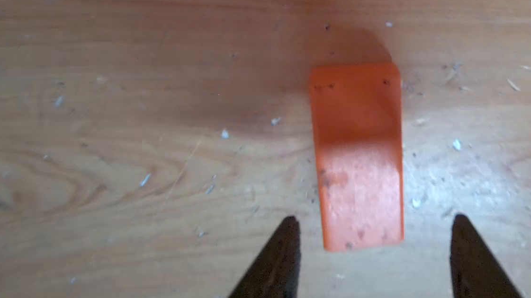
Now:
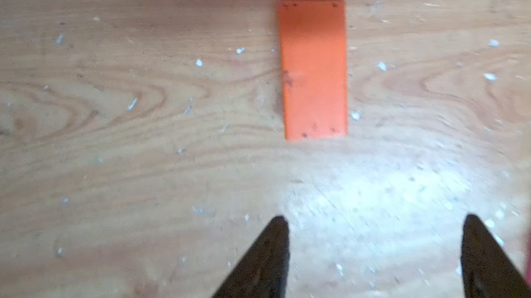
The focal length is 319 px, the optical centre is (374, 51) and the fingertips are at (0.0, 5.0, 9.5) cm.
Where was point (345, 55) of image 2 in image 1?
[401, 142]
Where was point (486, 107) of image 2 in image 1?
out of view
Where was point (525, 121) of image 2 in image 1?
out of view
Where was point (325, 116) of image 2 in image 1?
[374, 221]
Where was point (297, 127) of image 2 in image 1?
[338, 235]
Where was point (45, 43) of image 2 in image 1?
[42, 106]
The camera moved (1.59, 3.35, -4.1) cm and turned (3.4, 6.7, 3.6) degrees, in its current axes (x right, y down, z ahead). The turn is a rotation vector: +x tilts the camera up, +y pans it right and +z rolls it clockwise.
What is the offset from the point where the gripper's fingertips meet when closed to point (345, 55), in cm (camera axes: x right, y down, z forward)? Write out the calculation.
Match in image 1: (401, 142)
Lens distortion: small
Corrected for the turn = (401, 142) rotated by (-3.4, -6.7, -3.6) degrees = (370, 162)
Shift in y = 162 - 55 = 107 px
Pixels from centre = 162 - 51 = 111 px
Depth = (focal length * move down - pixels from centre * move ahead) / shift = (319 * 3.35 - 111 * (-4.1)) / 107 = (1068.65 - (-455.1)) / 107 = 1523.75 / 107 = 14.2 cm
Right of the camera = (x - centre x) * depth / focal length = (345 - 374) * 14.2 / 319 = -1.3 cm
Down from the camera = (y - centre y) * depth / focal length = (55 - 51) * 14.2 / 319 = 0.2 cm
From the fingertips = (right, down, depth) - fingertips = (-1.3, 0.2, 14.2) - (0.0, 5.0, 9.5) = (-1.3, -4.8, 4.7) cm
Would closing now pinch that exact spot? no
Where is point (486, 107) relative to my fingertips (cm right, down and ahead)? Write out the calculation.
Match in image 1: out of view, so can't triangulate
Estimated depth ≈ 18.8 cm
Right of the camera ≈ 6.6 cm
Down from the camera ≈ 3.1 cm
From the fingertips = (right, down, depth) - fingertips = (6.6, 3.1, 18.8) - (0.0, 5.0, 9.5) = (6.6, -1.9, 9.3) cm
Would closing now pinch that exact spot? no
